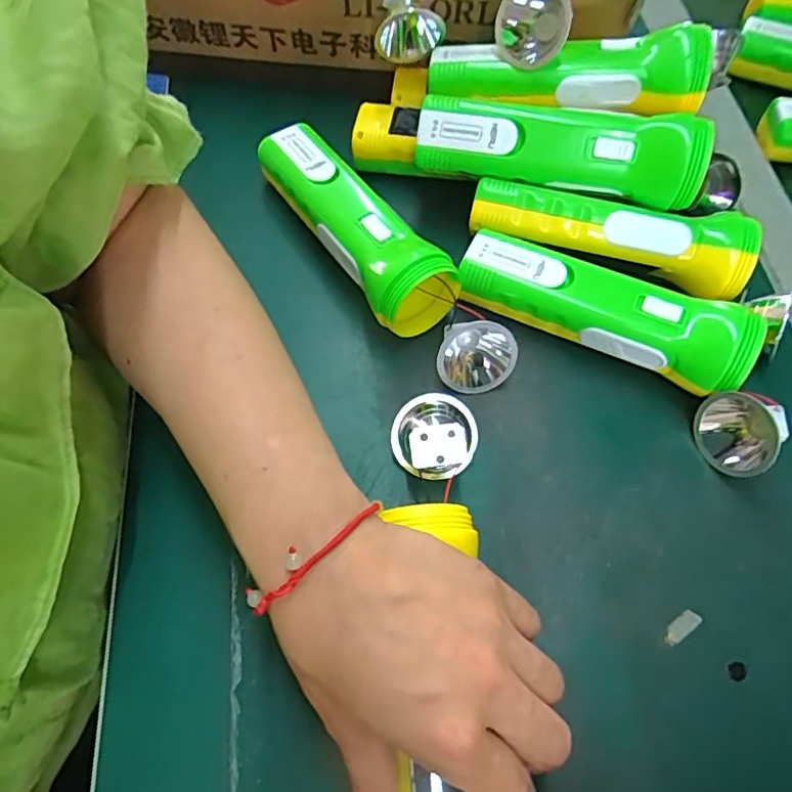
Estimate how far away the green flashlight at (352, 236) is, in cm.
36.3
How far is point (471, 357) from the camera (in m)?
0.322
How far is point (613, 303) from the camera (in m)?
0.320
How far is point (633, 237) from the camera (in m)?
0.341
